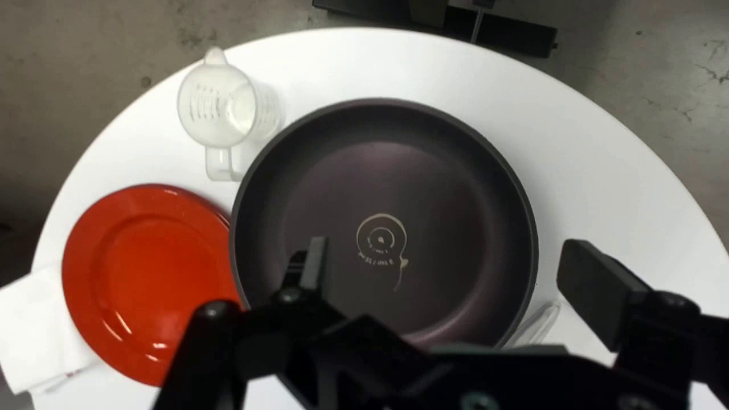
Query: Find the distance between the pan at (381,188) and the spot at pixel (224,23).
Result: Roughly 105.5 centimetres in a straight line.
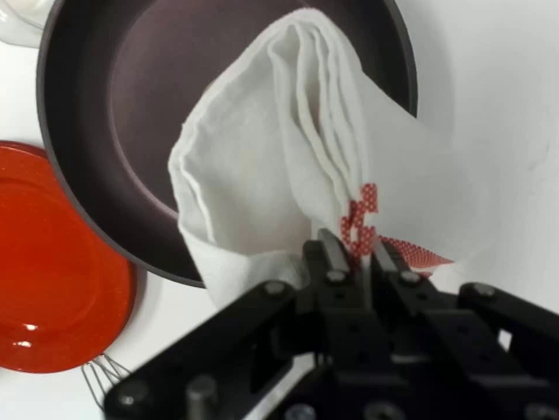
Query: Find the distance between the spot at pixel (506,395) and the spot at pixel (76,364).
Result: Roughly 48.2 centimetres in a straight line.
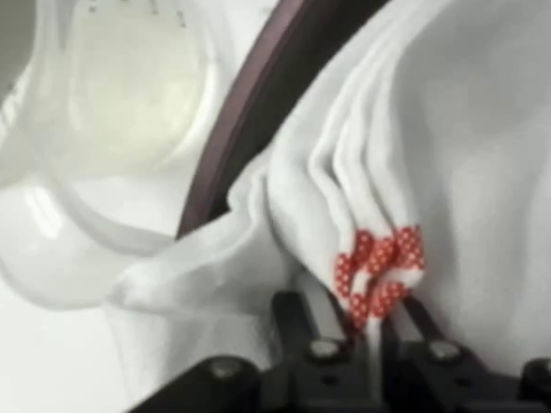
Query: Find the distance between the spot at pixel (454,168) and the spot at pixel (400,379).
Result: Roughly 4.8 centimetres in a straight line.
